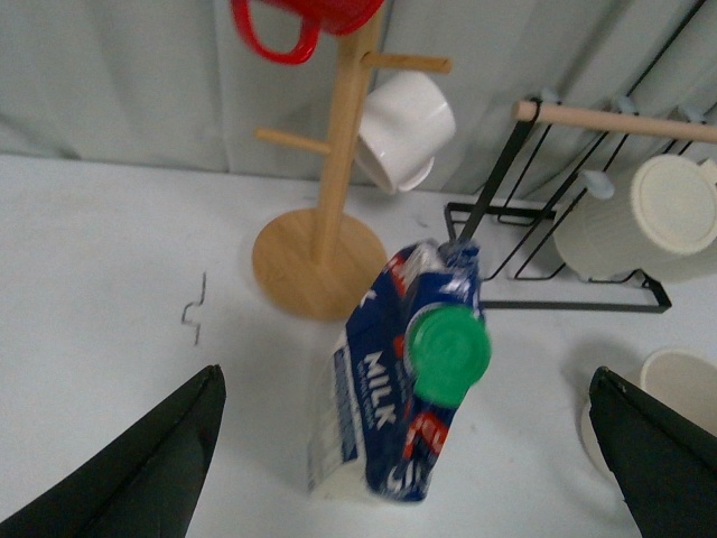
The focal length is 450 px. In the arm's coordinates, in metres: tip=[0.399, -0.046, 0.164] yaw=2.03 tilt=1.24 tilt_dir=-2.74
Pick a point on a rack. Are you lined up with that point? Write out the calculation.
Rack: at (611, 118)
Spot straight below the gripper: below the picture
Offset right in the picture ≈ 0.193 m
Offset up in the picture ≈ 0.259 m
Picture right, in the arm's axes = (cos(yaw), sin(yaw)) = (cos(2.03), sin(2.03)) = (-0.443, 0.896)
Picture up, in the arm's axes = (-sin(yaw), cos(yaw)) = (-0.896, -0.443)
Move = offset right · picture right + offset up · picture up = 0.193 · (-0.443, 0.896) + 0.259 · (-0.896, -0.443) = (-0.318, 0.058) m
Goal = tip + move = (0.399, -0.046) + (-0.318, 0.058) = (0.081, 0.012) m
Length of the move = √((-0.318)² + 0.058²) = 0.323 m
Lined up (within 0.02 m)? 0.323 ≥ 0.02, so no
